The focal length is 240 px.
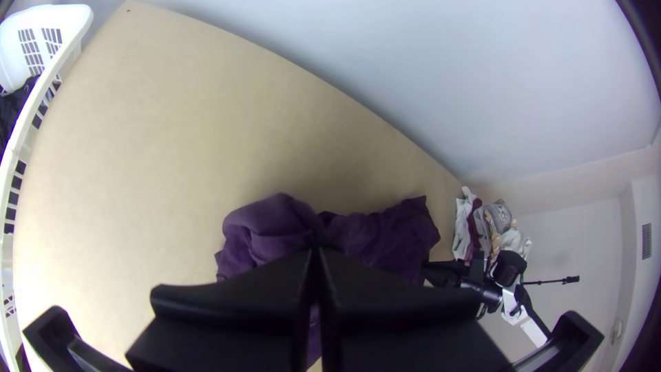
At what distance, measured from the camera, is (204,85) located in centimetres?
27.5

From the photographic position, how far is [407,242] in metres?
0.43

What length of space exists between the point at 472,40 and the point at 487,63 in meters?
0.08

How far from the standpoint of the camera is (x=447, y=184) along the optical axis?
0.68 m

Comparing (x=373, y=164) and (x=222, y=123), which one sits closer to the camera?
(x=222, y=123)

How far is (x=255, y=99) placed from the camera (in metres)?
0.32

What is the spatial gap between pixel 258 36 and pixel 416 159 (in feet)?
1.58

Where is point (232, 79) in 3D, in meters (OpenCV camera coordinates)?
(-0.117, -0.159, 0.300)

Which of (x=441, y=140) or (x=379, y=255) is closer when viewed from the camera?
(x=379, y=255)

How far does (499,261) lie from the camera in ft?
1.11

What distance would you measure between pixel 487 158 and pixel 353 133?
0.68 meters

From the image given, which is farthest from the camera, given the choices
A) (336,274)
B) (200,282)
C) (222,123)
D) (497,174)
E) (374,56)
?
(497,174)

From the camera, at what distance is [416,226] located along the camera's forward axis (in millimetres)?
452

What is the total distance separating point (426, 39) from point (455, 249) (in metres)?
0.59

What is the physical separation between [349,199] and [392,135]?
221mm

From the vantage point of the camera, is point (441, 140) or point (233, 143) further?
point (441, 140)

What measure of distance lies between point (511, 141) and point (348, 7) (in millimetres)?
711

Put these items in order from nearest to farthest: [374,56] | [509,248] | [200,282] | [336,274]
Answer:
[336,274] → [200,282] → [374,56] → [509,248]

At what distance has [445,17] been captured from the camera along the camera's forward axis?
30.9 cm

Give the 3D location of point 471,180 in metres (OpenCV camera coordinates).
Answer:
(0.754, -0.047, 0.952)

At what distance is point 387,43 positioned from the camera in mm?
409

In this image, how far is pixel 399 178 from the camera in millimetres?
501

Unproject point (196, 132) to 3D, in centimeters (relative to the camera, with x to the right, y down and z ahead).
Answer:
(-14.5, -7.2, 26.2)
